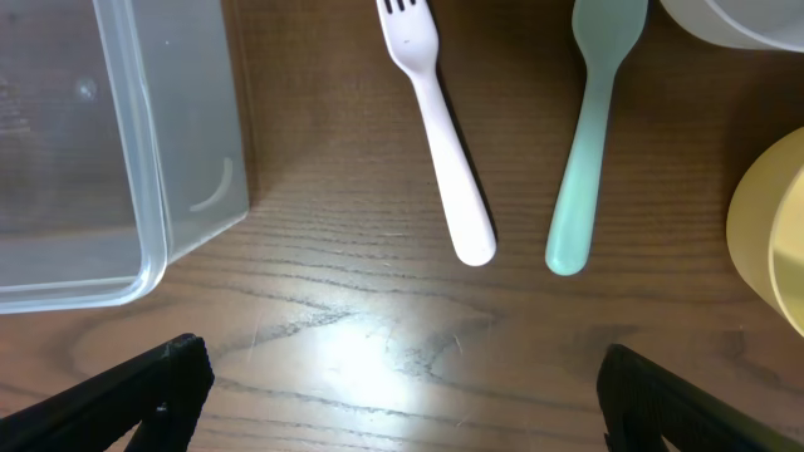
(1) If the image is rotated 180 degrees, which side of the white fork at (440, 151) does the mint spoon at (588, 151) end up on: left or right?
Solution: Left.
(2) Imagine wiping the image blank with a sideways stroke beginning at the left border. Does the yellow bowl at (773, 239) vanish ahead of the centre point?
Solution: No.
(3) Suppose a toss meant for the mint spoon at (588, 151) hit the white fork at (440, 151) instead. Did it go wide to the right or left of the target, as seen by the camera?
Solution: Left.
